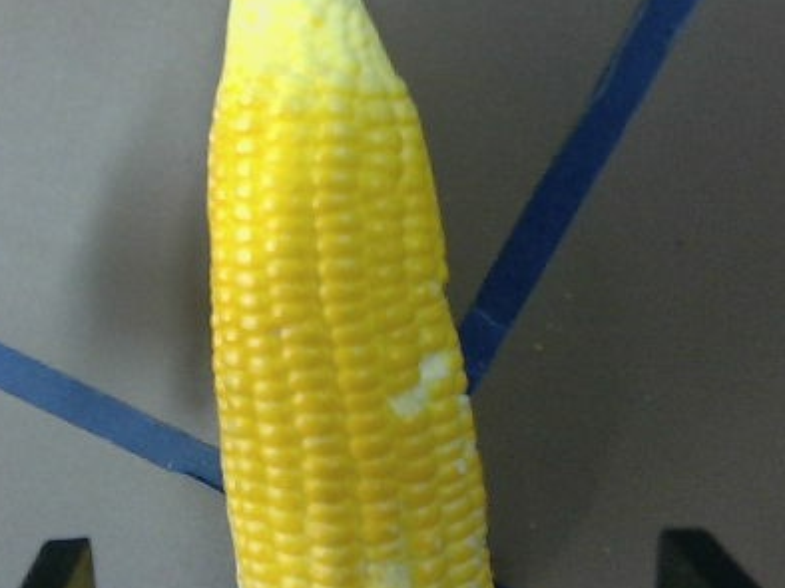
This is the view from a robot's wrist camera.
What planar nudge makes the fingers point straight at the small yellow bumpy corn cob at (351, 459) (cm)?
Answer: 0.3 cm to the left / 1.8 cm up
